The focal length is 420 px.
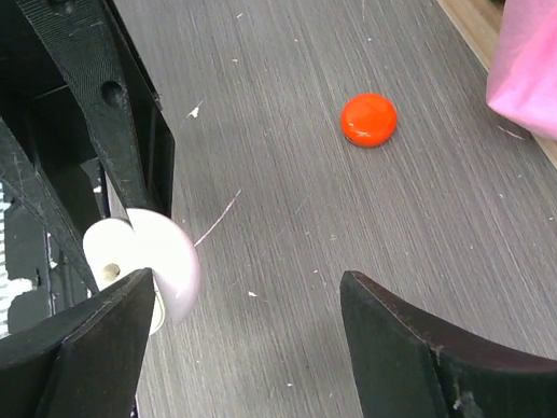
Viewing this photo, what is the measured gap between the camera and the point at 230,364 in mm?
341

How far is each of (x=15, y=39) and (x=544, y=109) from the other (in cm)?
33.9

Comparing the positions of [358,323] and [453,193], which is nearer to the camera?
[358,323]

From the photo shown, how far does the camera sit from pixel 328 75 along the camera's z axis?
1.386 ft

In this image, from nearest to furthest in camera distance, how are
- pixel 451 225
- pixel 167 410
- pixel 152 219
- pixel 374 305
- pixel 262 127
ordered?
pixel 374 305
pixel 152 219
pixel 167 410
pixel 451 225
pixel 262 127

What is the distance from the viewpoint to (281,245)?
0.371 meters

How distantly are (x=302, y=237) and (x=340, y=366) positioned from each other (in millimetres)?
111

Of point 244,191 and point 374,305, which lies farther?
point 244,191

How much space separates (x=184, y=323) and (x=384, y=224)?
191mm

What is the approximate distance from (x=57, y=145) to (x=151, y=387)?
23.7 cm

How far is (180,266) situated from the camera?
0.146m

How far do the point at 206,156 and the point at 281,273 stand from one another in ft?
0.437

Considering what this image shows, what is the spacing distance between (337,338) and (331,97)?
224 millimetres

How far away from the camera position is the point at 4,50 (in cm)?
14.3

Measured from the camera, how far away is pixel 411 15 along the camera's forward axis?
43.8cm

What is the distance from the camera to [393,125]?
0.383m

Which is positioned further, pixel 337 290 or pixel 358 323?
pixel 337 290

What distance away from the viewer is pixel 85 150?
19.9cm

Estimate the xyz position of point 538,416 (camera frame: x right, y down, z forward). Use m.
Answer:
(0.031, 0.025, 0.051)

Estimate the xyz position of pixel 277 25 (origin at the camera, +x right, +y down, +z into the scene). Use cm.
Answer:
(-0.2, -19.0, 44.7)

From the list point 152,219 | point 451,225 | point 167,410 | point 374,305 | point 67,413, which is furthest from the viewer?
point 451,225

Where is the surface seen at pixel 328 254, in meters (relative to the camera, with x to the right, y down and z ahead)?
(0.042, 0.040, 0.366)

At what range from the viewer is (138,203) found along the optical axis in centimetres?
16.1
